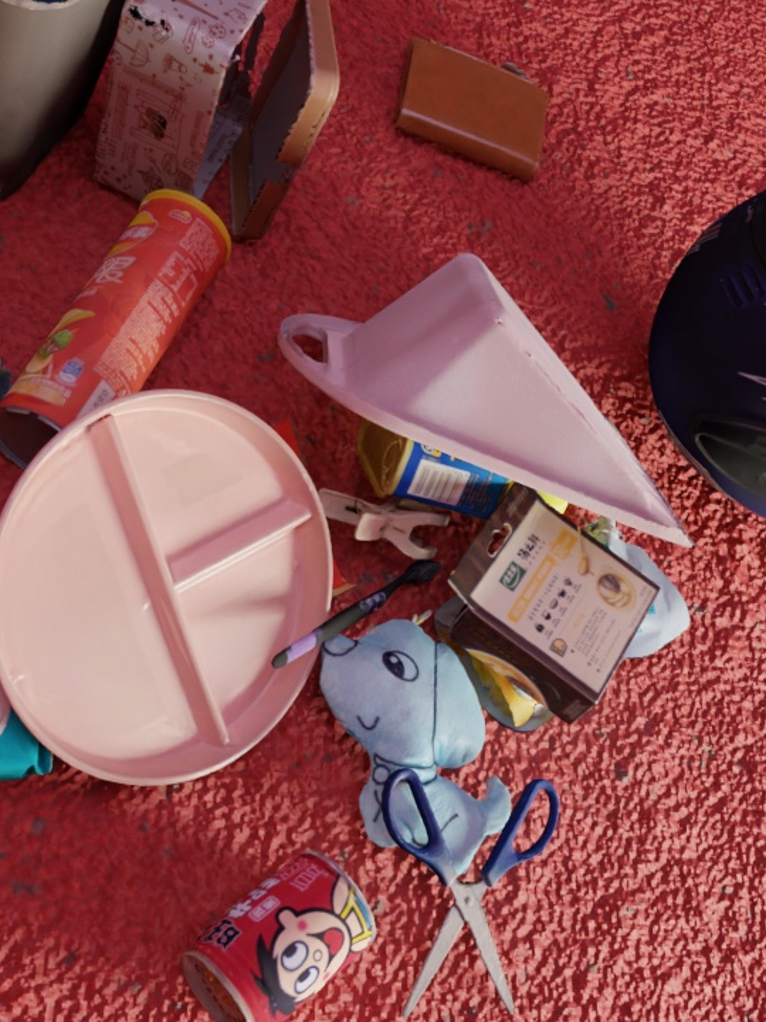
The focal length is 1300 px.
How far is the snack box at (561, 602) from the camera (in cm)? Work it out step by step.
Edges: (466, 551), (622, 661)
Real size ≈ 12.7 cm
Size in pixels = sqrt((622 - 466)^2 + (661 - 551)^2) = 191 px
Distance = focal length * real size / size in pixels = 1300 * 12.7 / 191 = 86.4 cm
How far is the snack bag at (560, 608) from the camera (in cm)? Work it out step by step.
Edges: (481, 703), (647, 556)
Real size ≈ 15.7 cm
Size in pixels = sqrt((647 - 481)^2 + (703 - 556)^2) = 222 px
Distance = focal length * real size / size in pixels = 1300 * 15.7 / 222 = 91.9 cm
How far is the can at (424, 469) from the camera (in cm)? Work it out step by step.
Edges: (356, 446), (497, 504)
Real size ≈ 10.7 cm
Size in pixels = sqrt((497 - 356)^2 + (504 - 446)^2) = 152 px
Distance = focal length * real size / size in pixels = 1300 * 10.7 / 152 = 91.5 cm
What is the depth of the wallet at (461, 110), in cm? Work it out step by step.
Edges: (402, 83), (544, 136)
Real size ≈ 13.0 cm
Size in pixels = sqrt((544 - 402)^2 + (136 - 83)^2) = 152 px
Distance = focal length * real size / size in pixels = 1300 * 13.0 / 152 = 111.2 cm
